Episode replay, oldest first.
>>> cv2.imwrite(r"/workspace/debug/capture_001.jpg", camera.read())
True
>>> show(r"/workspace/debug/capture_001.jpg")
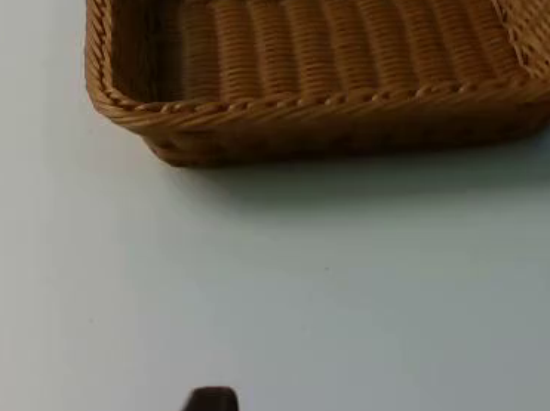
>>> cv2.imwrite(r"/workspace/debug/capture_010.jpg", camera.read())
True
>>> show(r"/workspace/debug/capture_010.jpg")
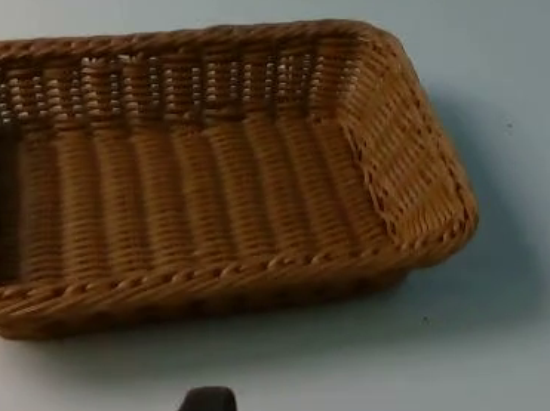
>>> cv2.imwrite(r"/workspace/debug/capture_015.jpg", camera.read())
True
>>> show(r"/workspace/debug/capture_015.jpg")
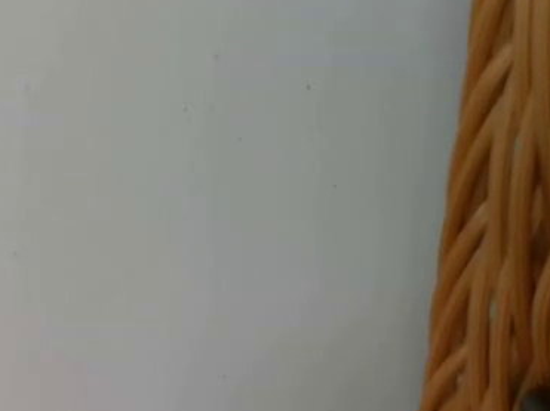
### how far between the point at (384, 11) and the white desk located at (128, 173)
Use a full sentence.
The point at (384, 11) and the white desk located at (128, 173) sit about 8.9 centimeters from each other.

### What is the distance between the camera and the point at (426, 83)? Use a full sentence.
As far as I can tell, the point at (426, 83) is 27.0 centimeters from the camera.

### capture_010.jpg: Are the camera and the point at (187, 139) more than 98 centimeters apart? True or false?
false

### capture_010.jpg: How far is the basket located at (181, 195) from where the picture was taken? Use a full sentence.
The basket located at (181, 195) sits 56.0 centimeters from the camera.

